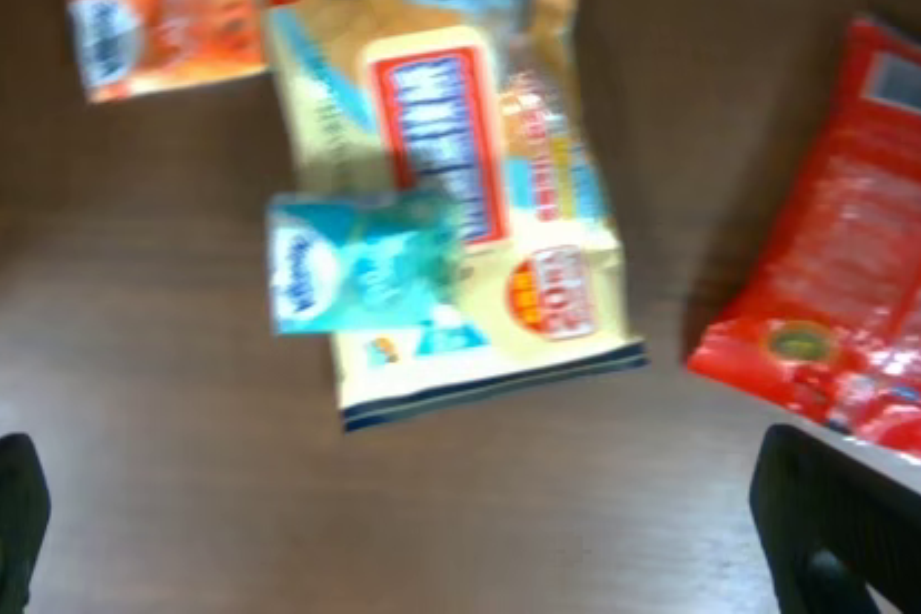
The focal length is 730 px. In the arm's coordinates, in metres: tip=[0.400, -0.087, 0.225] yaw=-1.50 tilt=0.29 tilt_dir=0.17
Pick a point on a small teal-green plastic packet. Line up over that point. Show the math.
Small teal-green plastic packet: at (365, 250)
Where the gripper would land: (415, 226)
Error right in the picture ~ -0.019 m
Error up in the picture ~ -0.009 m
Picture right, in the arm's axes = (cos(yaw), sin(yaw)) = (cos(-1.50), sin(-1.50)) = (0.071, -0.997)
Picture up, in the arm's axes = (-sin(yaw), cos(yaw)) = (0.997, 0.071)
Move = error right * picture right + error up * picture up = -0.019 * (0.071, -0.997) + (-0.009) * (0.997, 0.071) = (-0.010, 0.018) m
Target = tip + move = (0.400, -0.087) + (-0.010, 0.018) = (0.390, -0.069) m
Distance to move = sqrt((-0.010)**2 + 0.018**2) = 0.021 m
Lined up before moving (within 0.02 m)? 0.021 >= 0.02, so no
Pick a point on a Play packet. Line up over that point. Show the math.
Play packet: at (855, 332)
Where the gripper would land: (415, 226)
Error right in the picture ~ 0.189 m
Error up in the picture ~ -0.050 m
Picture right, in the arm's axes = (cos(yaw), sin(yaw)) = (cos(-1.50), sin(-1.50)) = (0.071, -0.997)
Picture up, in the arm's axes = (-sin(yaw), cos(yaw)) = (0.997, 0.071)
Move = error right * picture right + error up * picture up = 0.189 * (0.071, -0.997) + (-0.050) * (0.997, 0.071) = (-0.036, -0.192) m
Target = tip + move = (0.400, -0.087) + (-0.036, -0.192) = (0.364, -0.279) m
Distance to move = sqrt((-0.036)**2 + (-0.192)**2) = 0.195 m
Lined up before moving (within 0.02 m)? 0.195 >= 0.02, so no
